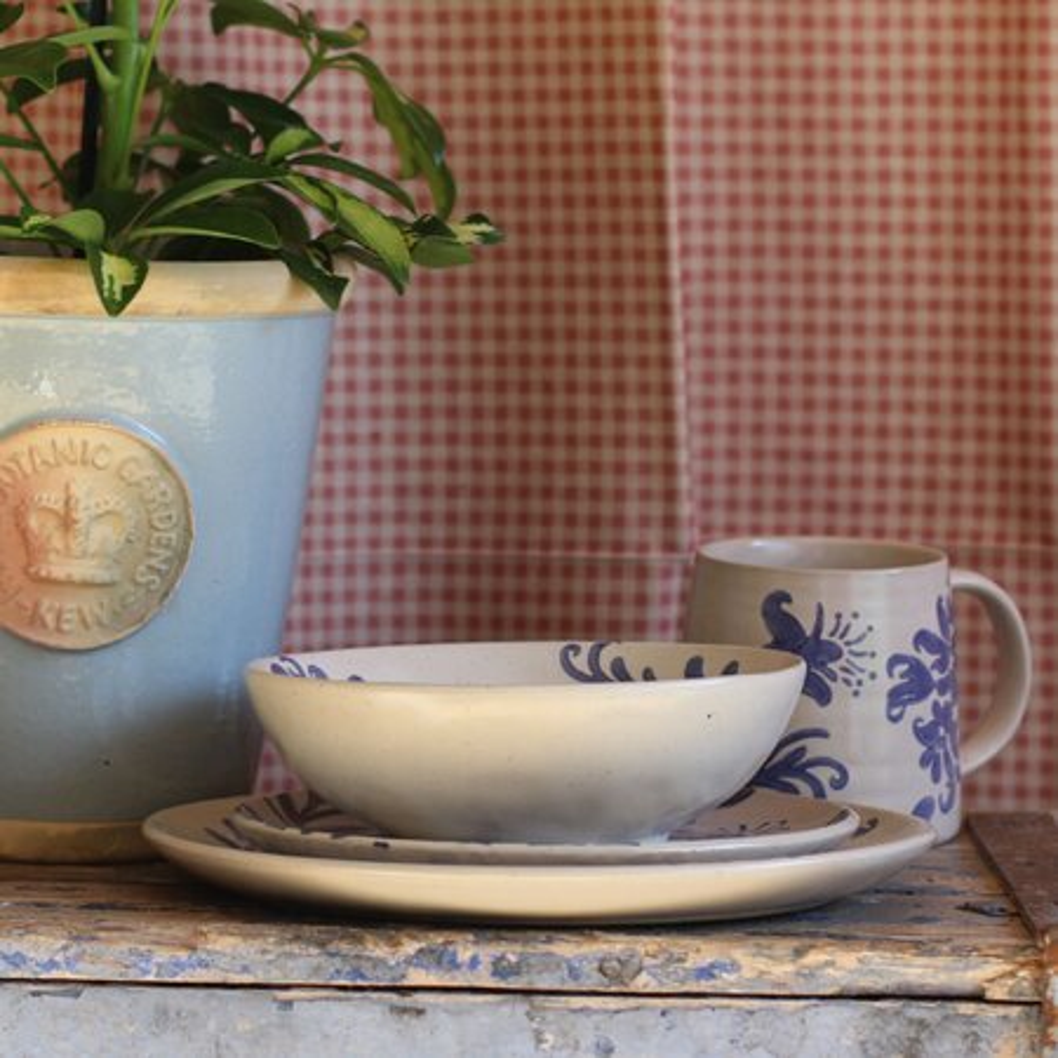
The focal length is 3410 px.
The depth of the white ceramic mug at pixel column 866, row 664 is 4 ft.
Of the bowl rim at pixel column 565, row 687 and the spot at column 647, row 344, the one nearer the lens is the bowl rim at pixel column 565, row 687.
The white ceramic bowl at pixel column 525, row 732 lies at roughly 4 ft from the camera.
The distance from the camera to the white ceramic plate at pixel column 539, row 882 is 4 ft.
